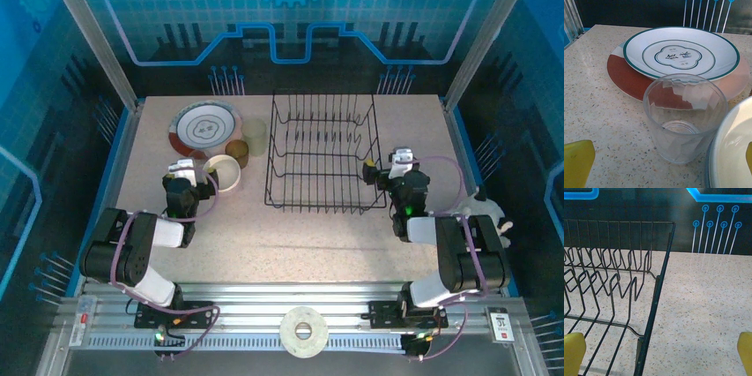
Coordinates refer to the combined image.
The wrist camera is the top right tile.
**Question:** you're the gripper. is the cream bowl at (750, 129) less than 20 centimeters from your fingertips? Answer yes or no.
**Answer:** Yes.

